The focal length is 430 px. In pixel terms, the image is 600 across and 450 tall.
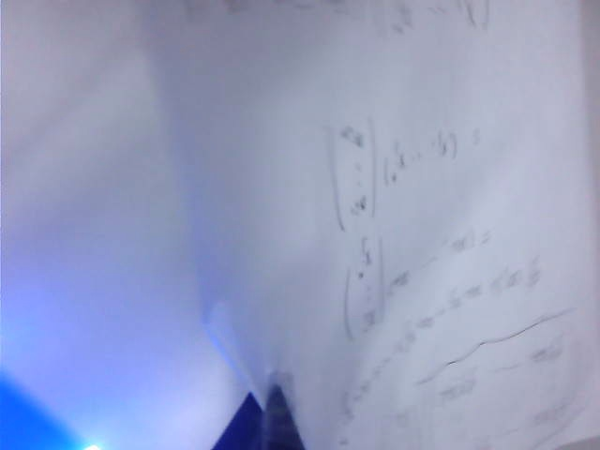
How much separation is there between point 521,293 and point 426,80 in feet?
0.374

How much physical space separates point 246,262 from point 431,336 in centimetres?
9.8

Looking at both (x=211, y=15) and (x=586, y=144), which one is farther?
(x=586, y=144)

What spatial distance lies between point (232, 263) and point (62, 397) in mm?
96

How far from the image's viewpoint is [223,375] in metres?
0.198

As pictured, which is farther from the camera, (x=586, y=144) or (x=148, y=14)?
(x=586, y=144)

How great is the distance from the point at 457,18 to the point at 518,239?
107mm

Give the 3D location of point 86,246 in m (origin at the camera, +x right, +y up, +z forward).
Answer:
(-0.095, -0.010, 0.186)

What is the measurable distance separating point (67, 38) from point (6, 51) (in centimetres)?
2.5

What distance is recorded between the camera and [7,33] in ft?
0.568

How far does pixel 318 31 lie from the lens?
7.26 inches

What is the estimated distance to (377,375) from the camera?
20.6 centimetres

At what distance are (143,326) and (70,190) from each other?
6.7cm

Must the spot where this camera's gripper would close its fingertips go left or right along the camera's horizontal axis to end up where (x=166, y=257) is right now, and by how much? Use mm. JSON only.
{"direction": "left", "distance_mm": 53}

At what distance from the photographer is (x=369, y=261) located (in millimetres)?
201

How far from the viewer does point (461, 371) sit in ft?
0.697

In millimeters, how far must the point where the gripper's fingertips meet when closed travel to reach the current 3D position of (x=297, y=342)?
103

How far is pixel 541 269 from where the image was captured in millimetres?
211

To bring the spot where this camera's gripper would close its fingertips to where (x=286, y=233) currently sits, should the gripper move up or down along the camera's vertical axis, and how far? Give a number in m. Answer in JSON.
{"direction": "up", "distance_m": 0.032}

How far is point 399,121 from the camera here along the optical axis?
7.60 inches

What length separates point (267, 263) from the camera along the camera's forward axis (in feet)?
0.638

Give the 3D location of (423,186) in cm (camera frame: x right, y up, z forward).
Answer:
(5.5, 1.8, 19.9)

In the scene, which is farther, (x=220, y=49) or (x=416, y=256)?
(x=416, y=256)

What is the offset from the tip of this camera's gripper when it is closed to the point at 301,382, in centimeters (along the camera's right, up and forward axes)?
(0.7, -3.6, 10.3)

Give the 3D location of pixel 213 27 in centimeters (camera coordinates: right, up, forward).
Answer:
(-3.9, 8.3, 18.1)
